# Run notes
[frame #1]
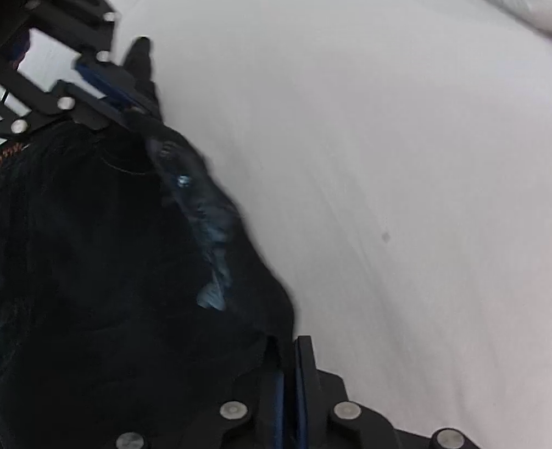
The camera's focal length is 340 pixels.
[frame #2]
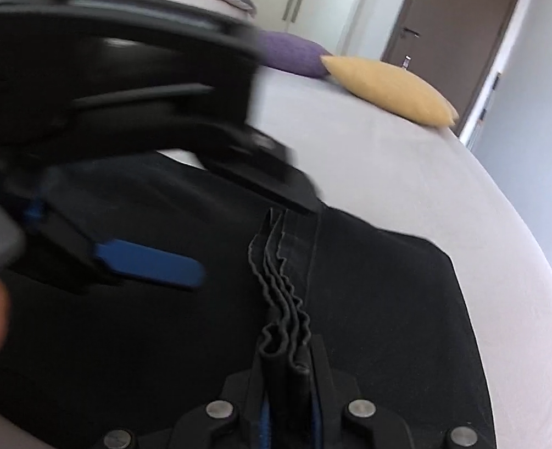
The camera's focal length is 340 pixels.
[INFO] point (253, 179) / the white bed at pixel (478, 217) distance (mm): 529
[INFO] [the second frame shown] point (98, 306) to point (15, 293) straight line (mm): 67
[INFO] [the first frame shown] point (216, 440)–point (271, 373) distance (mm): 36
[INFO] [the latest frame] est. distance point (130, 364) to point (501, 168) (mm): 2494
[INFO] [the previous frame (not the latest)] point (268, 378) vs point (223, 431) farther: point (268, 378)
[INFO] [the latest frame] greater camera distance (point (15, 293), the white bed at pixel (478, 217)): white bed at pixel (478, 217)
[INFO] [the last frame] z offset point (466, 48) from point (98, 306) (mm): 2119
